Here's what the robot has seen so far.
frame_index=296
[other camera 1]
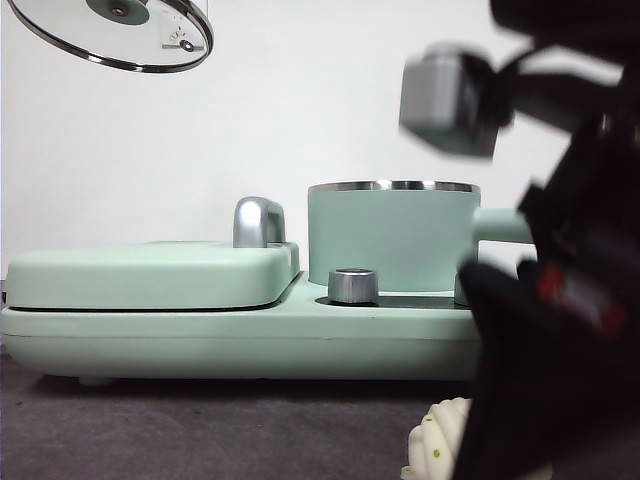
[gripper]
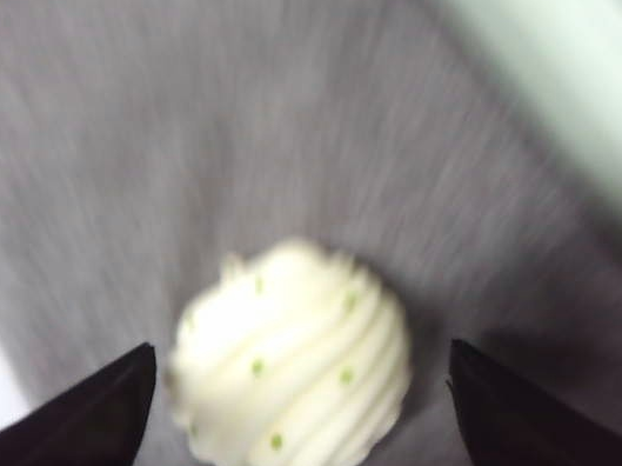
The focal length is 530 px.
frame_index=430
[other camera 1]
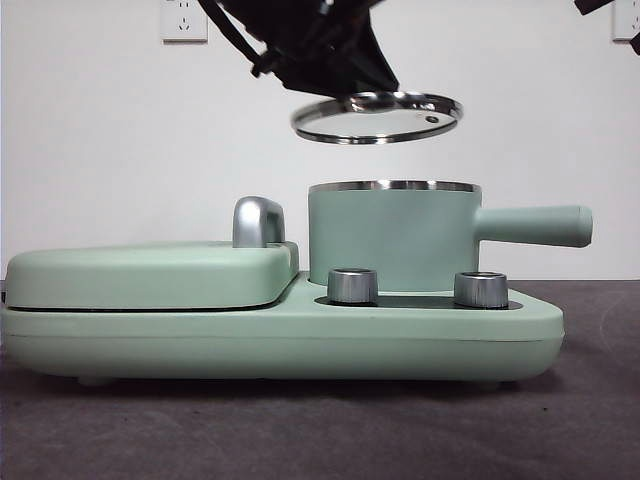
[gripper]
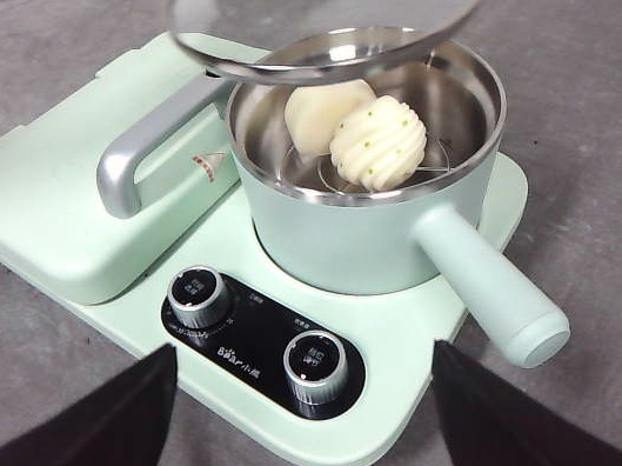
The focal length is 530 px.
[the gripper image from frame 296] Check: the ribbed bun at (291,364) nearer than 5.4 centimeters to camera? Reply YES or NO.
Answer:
NO
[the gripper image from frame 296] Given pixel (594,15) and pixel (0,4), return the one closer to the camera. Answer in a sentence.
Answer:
Pixel (594,15) is the nearer one.
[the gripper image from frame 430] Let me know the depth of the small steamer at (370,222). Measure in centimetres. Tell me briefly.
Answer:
Roughly 27.0 centimeters from the viewpoint.
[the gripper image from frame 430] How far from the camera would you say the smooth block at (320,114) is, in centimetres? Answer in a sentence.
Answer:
It's about 32.8 centimeters away.
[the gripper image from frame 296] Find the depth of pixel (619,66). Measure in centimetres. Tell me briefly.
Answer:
Maybe 9.3 centimeters.
